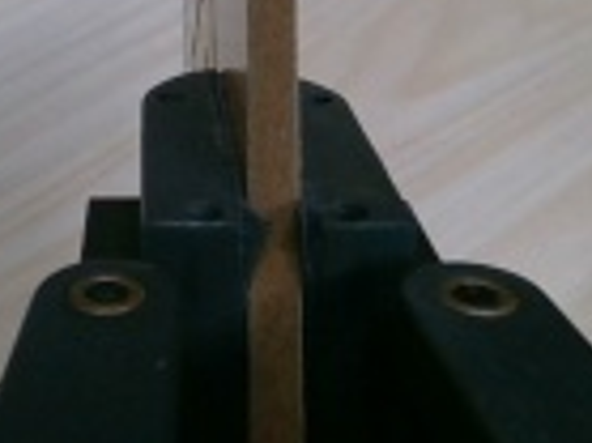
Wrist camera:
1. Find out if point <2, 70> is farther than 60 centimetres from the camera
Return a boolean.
False
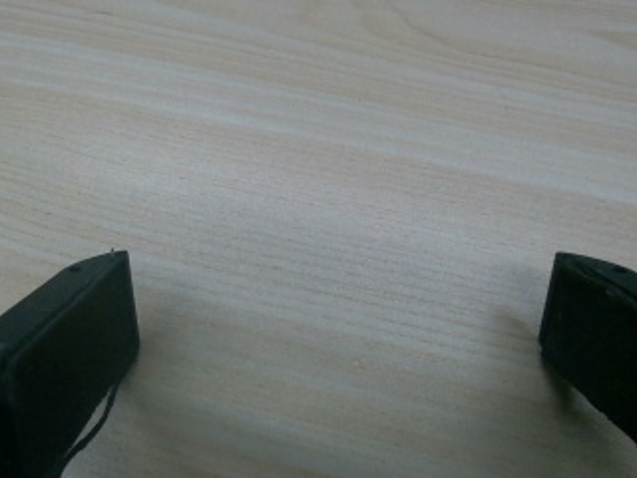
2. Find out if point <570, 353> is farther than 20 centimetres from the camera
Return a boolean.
False
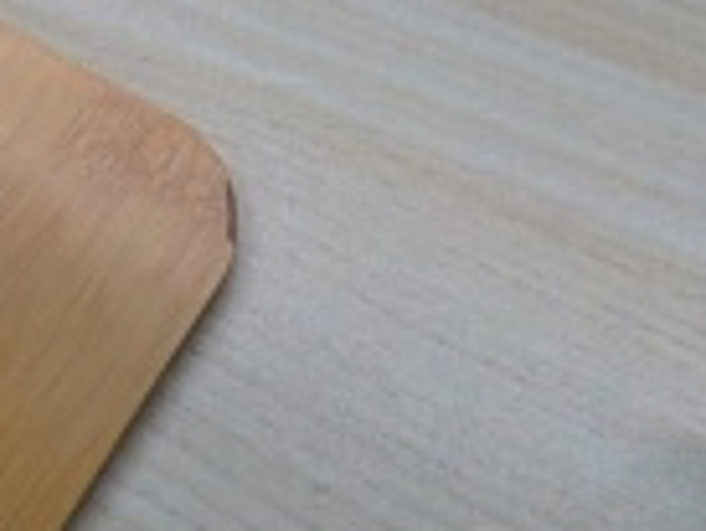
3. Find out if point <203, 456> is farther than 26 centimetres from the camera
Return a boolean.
False
